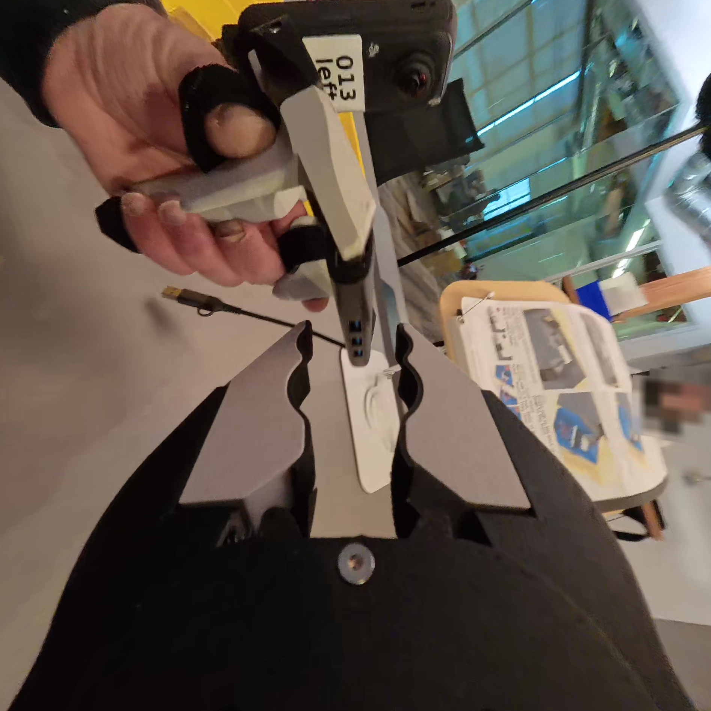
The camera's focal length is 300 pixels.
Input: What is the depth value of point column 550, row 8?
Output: 4.16m
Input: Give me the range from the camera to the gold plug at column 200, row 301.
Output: 0.26m
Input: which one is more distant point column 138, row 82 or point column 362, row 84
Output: point column 362, row 84
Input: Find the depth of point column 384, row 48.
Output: 0.15m
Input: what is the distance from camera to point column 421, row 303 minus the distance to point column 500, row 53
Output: -0.95m
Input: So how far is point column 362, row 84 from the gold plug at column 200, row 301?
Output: 0.19m
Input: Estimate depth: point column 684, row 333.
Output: 3.04m
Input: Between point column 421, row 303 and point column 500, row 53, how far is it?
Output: 4.30m
